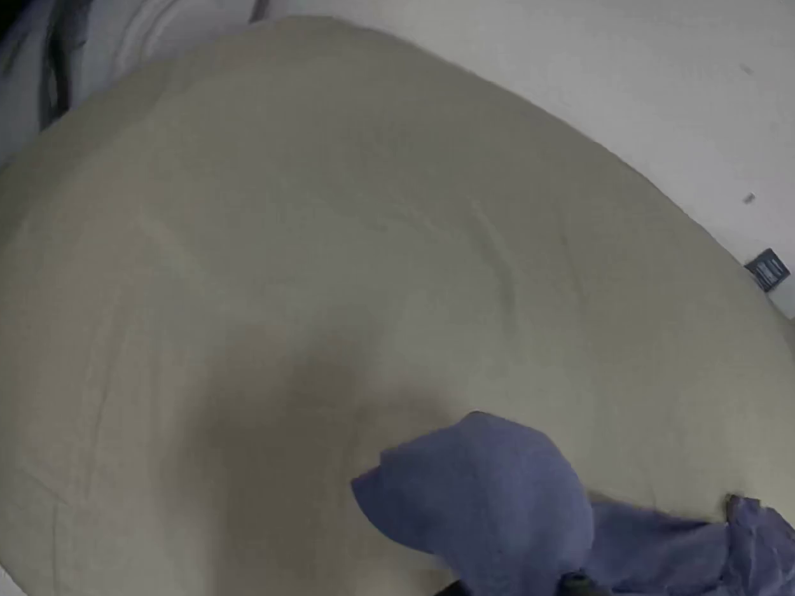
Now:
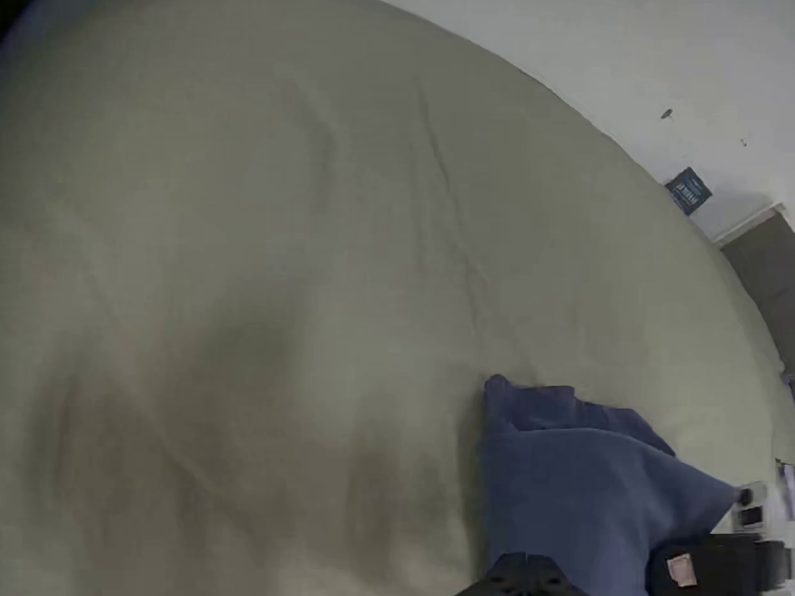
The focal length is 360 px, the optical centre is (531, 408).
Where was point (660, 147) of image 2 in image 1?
[741, 228]
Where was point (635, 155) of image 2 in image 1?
[719, 237]
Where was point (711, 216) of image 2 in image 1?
[788, 294]
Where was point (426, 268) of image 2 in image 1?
[579, 385]
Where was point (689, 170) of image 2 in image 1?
[769, 251]
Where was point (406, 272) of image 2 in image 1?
[568, 388]
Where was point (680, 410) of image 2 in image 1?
[743, 486]
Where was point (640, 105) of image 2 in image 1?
[723, 190]
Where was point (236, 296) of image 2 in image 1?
[471, 401]
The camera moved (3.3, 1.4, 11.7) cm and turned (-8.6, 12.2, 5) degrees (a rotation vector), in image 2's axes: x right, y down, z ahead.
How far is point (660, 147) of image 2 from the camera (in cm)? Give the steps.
In image 1: (741, 228)
Lens distortion: too large to triangulate
Depth by eye ≈ 91.2 cm
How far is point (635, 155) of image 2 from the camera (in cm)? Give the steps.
In image 1: (719, 237)
Lens distortion: too large to triangulate
Depth by eye ≈ 94.3 cm
